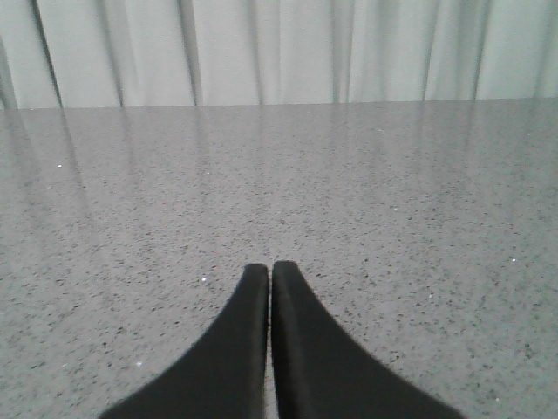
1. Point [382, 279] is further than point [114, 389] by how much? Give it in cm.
around 6.7 centimeters
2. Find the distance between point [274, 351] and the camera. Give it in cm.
around 11.0 centimeters
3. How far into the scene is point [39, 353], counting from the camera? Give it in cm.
around 25.1 centimeters
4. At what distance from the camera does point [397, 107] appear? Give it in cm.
around 70.1 centimeters
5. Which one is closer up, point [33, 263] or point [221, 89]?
point [33, 263]
